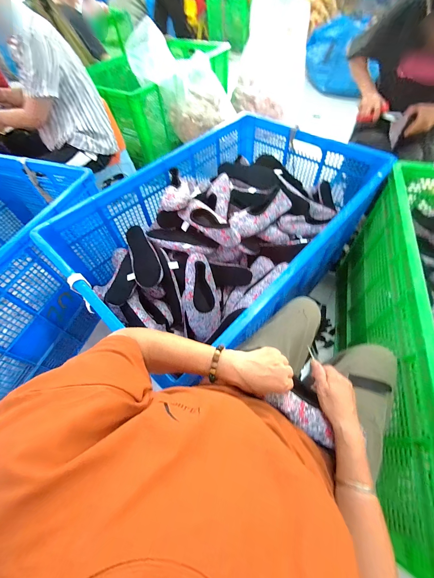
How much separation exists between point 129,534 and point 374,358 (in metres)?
0.55

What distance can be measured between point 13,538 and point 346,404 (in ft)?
1.43

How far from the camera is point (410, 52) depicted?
2.892 feet

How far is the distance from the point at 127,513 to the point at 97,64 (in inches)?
96.25

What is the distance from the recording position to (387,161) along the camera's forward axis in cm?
79.5

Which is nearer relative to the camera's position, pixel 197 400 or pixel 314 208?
pixel 197 400

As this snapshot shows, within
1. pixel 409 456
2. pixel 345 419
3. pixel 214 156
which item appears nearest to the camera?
pixel 345 419

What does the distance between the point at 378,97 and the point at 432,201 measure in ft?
1.76

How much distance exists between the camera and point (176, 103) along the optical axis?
1.41 metres

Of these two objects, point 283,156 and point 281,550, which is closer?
point 281,550

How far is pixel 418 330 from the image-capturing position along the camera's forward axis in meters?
0.48

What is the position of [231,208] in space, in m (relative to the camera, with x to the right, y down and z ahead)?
(0.052, -0.296, 0.860)

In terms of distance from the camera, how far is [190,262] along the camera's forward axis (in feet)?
2.41

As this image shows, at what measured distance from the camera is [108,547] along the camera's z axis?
136 mm

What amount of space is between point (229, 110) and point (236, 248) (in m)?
1.33

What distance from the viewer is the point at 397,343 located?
57.1 centimetres

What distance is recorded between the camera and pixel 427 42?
83.6 cm

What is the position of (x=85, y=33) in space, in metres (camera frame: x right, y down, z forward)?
(-0.873, -1.689, 1.554)

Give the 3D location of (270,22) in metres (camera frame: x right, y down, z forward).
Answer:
(0.350, -1.746, 1.536)

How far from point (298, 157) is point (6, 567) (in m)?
1.25

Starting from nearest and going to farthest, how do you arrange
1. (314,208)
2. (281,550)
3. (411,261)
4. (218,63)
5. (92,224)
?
(281,550)
(411,261)
(92,224)
(314,208)
(218,63)

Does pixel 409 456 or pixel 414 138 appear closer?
pixel 409 456

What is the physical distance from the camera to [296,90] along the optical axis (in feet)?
5.99
